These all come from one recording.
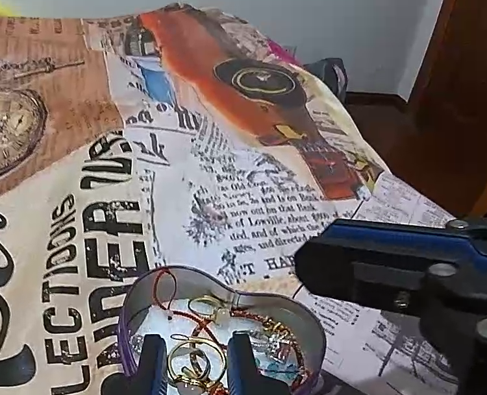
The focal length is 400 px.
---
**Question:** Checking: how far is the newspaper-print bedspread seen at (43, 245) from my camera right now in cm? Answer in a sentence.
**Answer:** The newspaper-print bedspread seen at (43, 245) sits about 24.7 centimetres away.

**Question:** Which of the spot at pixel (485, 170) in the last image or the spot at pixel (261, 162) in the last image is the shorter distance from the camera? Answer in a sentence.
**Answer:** I'd say the spot at pixel (261, 162) in the last image.

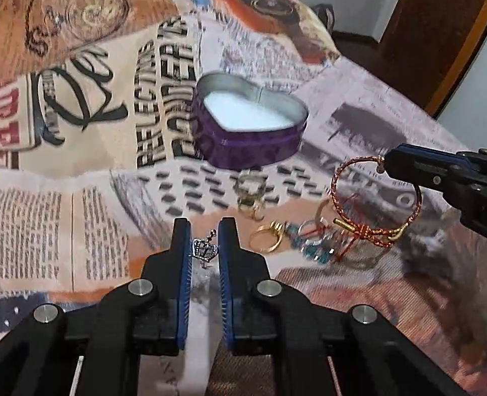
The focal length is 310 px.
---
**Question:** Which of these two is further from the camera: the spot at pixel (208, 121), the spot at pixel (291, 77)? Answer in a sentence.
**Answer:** The spot at pixel (291, 77) is deeper.

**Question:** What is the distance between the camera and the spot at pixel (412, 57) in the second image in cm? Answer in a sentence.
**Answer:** The depth is 173.6 centimetres.

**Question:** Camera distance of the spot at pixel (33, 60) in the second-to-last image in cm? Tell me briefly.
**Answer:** Roughly 49.0 centimetres from the viewpoint.

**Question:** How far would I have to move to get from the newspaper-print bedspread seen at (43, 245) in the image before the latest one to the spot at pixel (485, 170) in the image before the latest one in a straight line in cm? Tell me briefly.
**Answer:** Somewhere around 198.7 centimetres.

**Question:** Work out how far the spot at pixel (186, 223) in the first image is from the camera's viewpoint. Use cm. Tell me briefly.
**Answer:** Around 28.2 centimetres.

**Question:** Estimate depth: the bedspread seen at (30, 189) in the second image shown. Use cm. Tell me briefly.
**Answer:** Somewhere near 17.9 centimetres.

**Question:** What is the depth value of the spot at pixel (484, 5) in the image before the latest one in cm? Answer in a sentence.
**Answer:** Its depth is about 153.1 centimetres.

